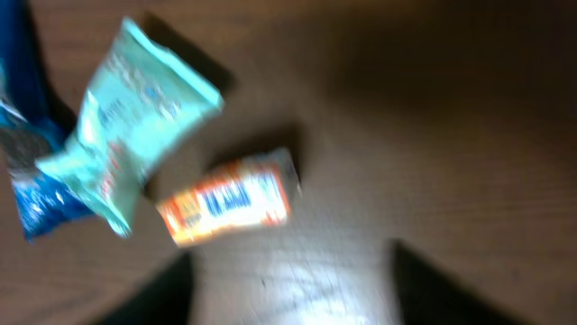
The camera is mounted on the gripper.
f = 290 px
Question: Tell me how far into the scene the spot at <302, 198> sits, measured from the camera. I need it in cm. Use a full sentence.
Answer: Relative to the camera, the spot at <302, 198> sits at a depth of 19.9 cm.

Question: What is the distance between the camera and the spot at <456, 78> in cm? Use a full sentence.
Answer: The camera depth at the spot at <456, 78> is 17.4 cm.

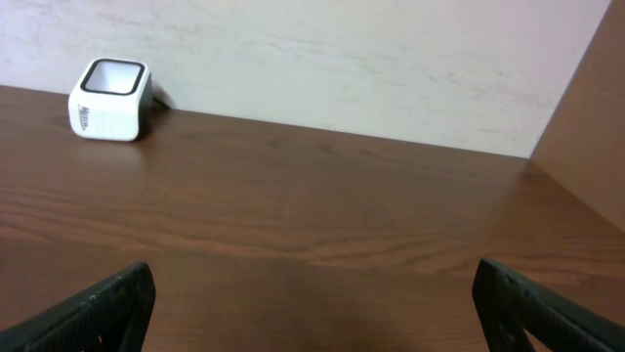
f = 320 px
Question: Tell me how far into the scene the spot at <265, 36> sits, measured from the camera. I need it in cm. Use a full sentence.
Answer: Relative to the camera, the spot at <265, 36> sits at a depth of 52.7 cm.

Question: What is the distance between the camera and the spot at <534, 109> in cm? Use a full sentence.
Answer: The camera depth at the spot at <534, 109> is 61.6 cm.

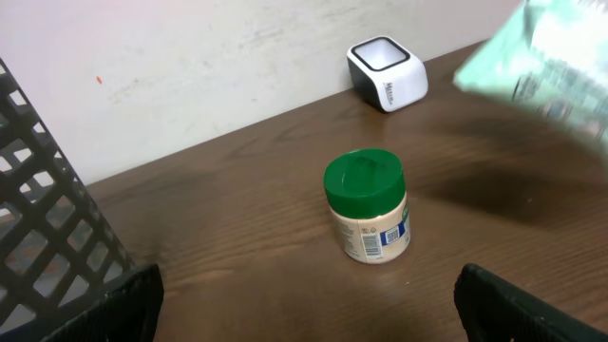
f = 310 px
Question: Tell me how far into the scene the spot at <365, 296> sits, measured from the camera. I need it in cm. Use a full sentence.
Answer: Relative to the camera, the spot at <365, 296> sits at a depth of 25.6 cm.

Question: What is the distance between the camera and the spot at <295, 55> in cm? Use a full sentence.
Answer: The camera depth at the spot at <295, 55> is 56.2 cm.

